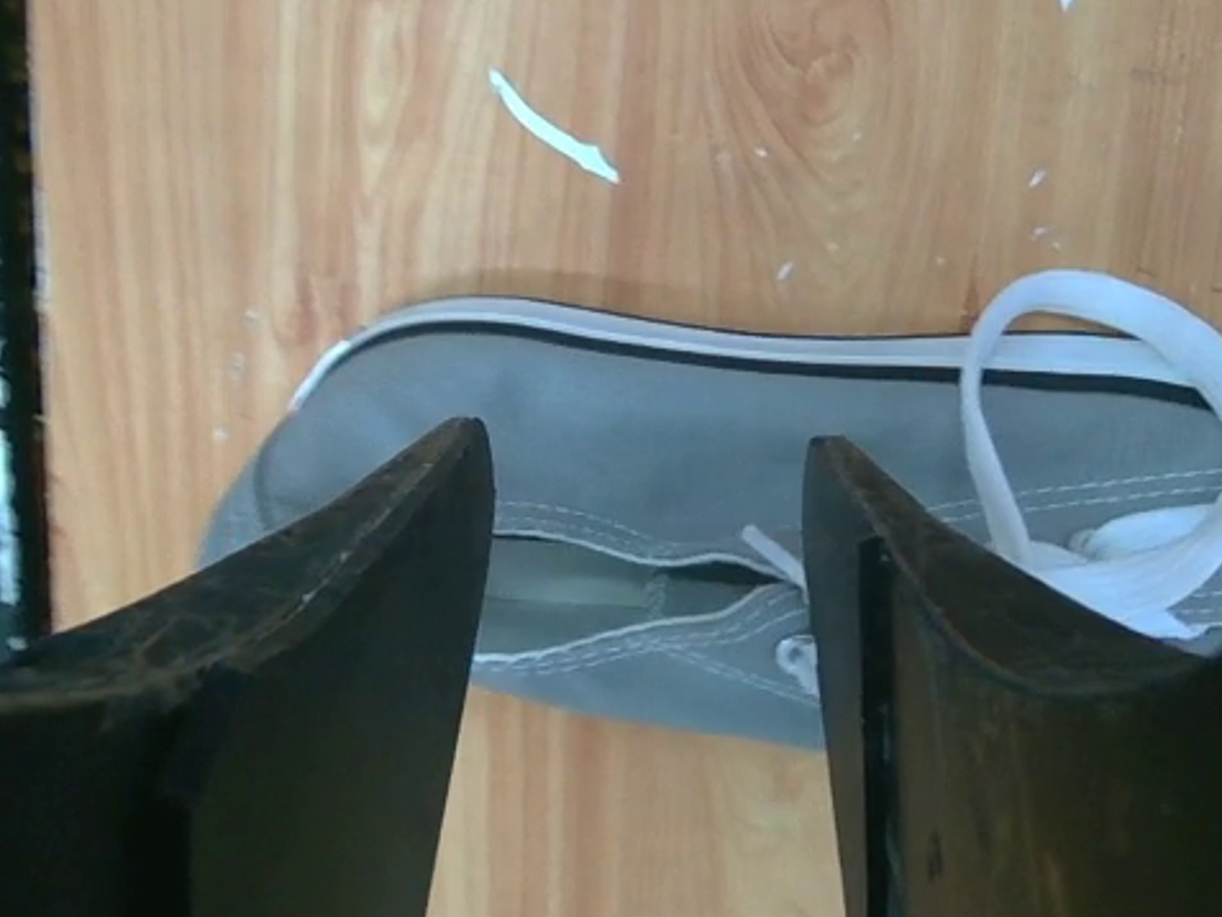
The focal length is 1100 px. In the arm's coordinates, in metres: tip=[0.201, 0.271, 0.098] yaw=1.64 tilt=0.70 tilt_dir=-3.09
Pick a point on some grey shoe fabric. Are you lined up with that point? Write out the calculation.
Grey shoe fabric: at (639, 621)
Spot straight below the gripper: (653, 365)
Error right in the image ≈ -0.003 m
Error up in the image ≈ -0.038 m
Image right, in the arm's axes = (cos(yaw), sin(yaw)) = (cos(1.64), sin(1.64)) = (-0.069, 0.998)
Image up, in the arm's axes = (-sin(yaw), cos(yaw)) = (-0.998, -0.069)
Move = error right * image right + error up * image up = -0.003 * (-0.069, 0.998) + (-0.038) * (-0.998, -0.069) = (0.038, 0.000) m
New position = tip + move = (0.201, 0.271) + (0.038, 0.000) = (0.239, 0.271) m
Distance to move = sqrt(0.038^2 + 0.000^2) = 0.038 m
Lined up (within 0.02 m)? 0.038 >= 0.02, so no
